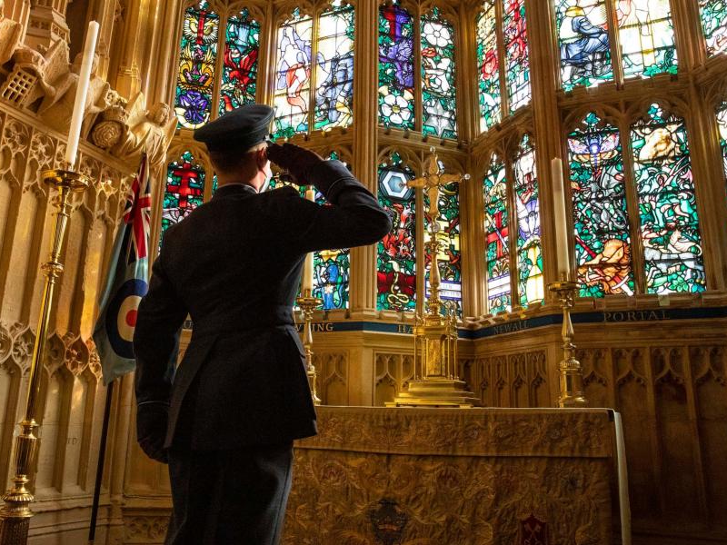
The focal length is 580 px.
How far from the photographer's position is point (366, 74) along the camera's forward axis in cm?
866

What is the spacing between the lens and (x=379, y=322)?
301 inches

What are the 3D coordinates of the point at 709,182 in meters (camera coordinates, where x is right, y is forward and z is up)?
(4.00, 6.80, 1.05)

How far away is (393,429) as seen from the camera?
3.70 m

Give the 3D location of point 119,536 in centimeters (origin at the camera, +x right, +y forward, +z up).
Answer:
(-223, 533, -242)

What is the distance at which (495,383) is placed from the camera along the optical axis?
761cm

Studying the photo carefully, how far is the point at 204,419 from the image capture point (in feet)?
3.80

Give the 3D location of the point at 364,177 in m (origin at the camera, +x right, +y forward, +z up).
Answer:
(0.02, 8.31, 1.35)

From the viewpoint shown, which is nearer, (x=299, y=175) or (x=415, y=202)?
(x=299, y=175)

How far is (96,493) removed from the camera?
176 inches

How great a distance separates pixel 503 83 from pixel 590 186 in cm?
222

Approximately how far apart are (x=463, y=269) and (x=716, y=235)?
323 cm

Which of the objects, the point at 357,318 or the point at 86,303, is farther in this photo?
the point at 357,318

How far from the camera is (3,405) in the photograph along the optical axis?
14.3 ft

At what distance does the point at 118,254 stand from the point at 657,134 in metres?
6.49

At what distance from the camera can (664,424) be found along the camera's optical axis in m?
6.34

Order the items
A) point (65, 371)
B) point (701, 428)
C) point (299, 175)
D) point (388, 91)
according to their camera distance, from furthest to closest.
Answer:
point (388, 91), point (701, 428), point (65, 371), point (299, 175)

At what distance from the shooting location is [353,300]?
7.81 m

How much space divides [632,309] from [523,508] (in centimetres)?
400

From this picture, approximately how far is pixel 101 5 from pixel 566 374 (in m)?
5.47

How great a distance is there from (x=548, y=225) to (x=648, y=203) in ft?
4.02

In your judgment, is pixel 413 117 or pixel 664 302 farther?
pixel 413 117

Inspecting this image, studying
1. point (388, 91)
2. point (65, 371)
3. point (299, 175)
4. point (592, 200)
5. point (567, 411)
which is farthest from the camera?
point (388, 91)
